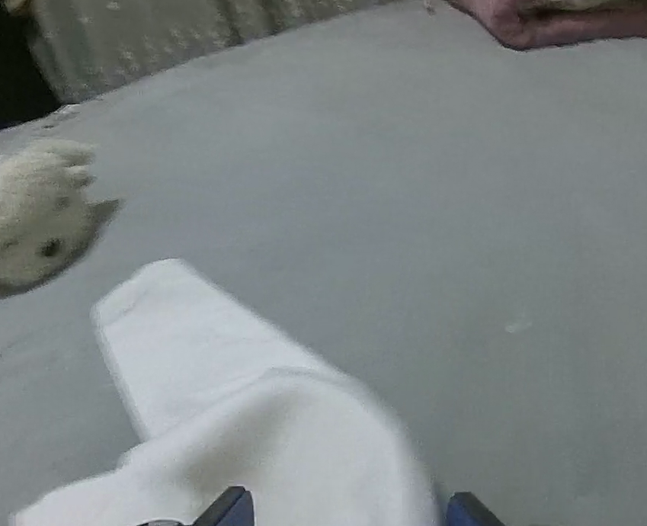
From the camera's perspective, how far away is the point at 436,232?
0.338 metres

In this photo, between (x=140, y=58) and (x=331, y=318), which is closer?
(x=331, y=318)

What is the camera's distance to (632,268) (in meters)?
0.260

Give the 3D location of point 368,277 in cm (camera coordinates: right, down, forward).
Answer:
(2.5, 0.8, 31.8)

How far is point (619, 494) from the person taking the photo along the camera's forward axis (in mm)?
166

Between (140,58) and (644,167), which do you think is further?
(140,58)

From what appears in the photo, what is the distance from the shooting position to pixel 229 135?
25.24 inches

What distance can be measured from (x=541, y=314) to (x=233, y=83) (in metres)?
0.774

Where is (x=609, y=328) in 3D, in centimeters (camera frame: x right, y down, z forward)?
(12.9, 2.6, 23.2)

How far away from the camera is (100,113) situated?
3.748ft

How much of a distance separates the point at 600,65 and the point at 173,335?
512 millimetres

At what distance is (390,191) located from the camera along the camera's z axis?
0.401 meters

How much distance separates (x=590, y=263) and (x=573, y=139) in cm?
16.7

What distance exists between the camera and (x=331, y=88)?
0.684m

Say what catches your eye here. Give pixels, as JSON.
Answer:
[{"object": "shirt", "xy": [298, 468]}]

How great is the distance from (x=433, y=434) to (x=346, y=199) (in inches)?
9.04

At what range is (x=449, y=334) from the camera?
26.1cm

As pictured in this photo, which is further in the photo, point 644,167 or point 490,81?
point 490,81
